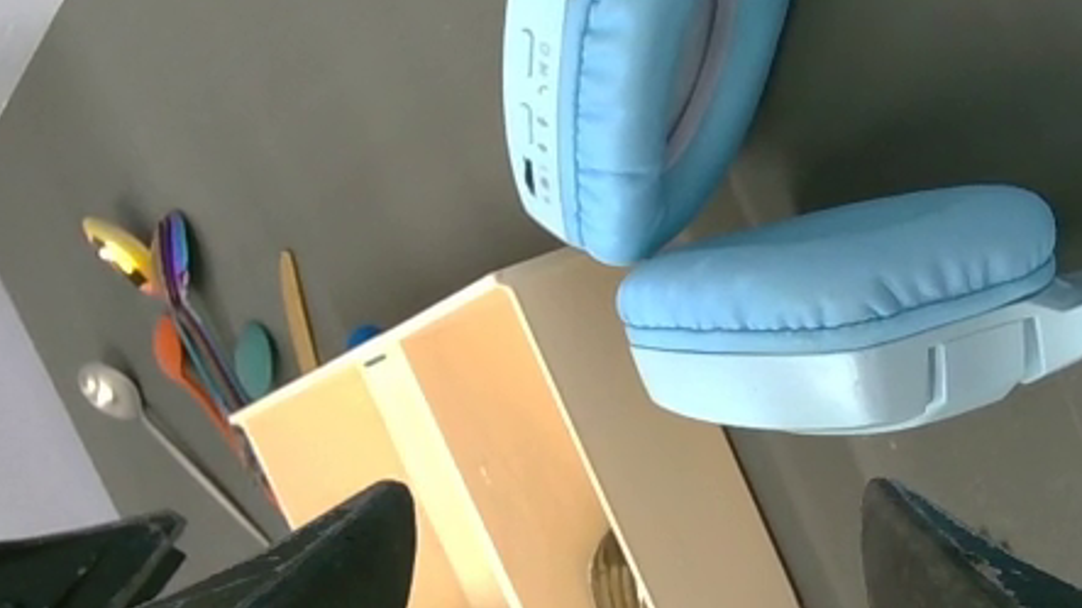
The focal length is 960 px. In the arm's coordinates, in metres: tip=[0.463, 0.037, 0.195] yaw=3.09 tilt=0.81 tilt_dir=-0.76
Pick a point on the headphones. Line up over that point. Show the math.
Headphones: at (895, 311)
Where the gripper would land: (877, 347)
Offset right in the picture ≈ 0.002 m
Offset up in the picture ≈ 0.008 m
Picture right, in the arm's axes = (cos(yaw), sin(yaw)) = (cos(3.09), sin(3.09)) = (-0.999, 0.052)
Picture up, in the arm's axes = (-sin(yaw), cos(yaw)) = (-0.052, -0.999)
Move = offset right × picture right + offset up × picture up = 0.002 × (-0.999, 0.052) + 0.008 × (-0.052, -0.999) = (-0.002, -0.008) m
Target = tip + move = (0.463, 0.037) + (-0.002, -0.008) = (0.461, 0.029) m
Distance to move = √((-0.002)² + (-0.008)²) = 0.008 m
Lined up already (within 0.02 m)? 0.008 < 0.02, so yes
